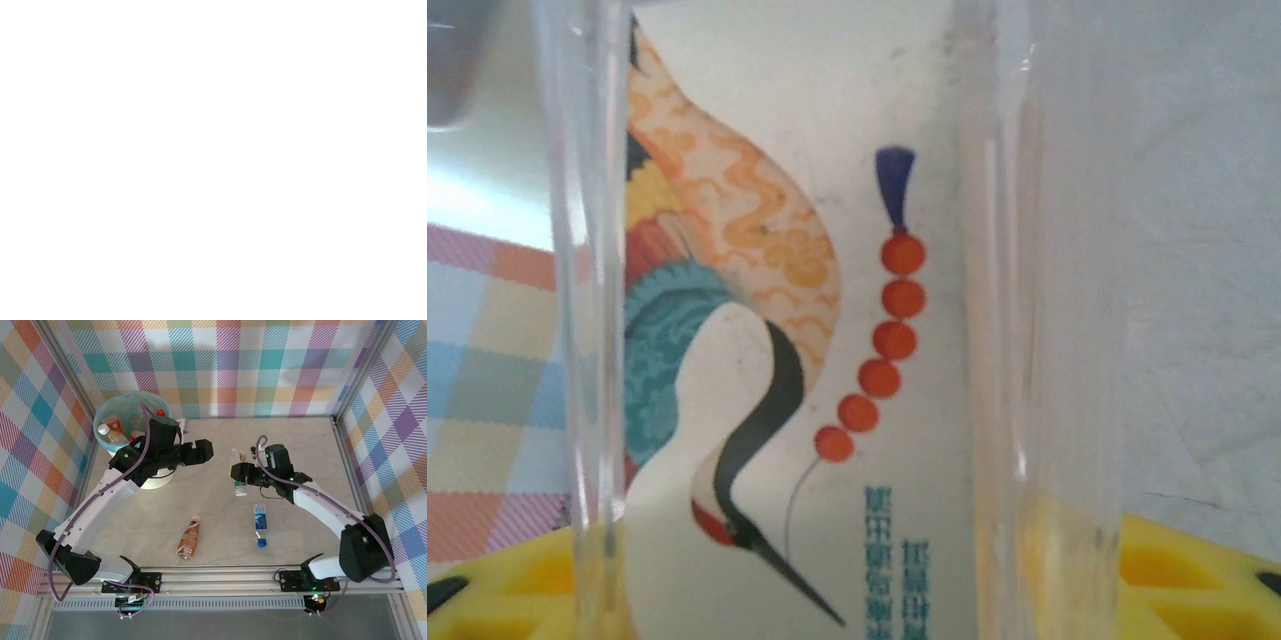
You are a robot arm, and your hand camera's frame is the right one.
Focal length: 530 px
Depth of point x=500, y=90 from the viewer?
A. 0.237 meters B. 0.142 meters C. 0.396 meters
A.
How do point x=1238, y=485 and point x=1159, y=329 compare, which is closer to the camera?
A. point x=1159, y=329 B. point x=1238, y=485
B.
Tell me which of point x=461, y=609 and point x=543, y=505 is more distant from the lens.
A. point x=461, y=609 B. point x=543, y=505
B.
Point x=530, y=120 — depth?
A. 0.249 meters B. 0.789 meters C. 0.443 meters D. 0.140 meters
A.
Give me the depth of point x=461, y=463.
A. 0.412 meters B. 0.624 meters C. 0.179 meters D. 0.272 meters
B.
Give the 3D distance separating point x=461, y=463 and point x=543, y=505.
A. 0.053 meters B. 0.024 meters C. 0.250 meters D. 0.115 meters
D.
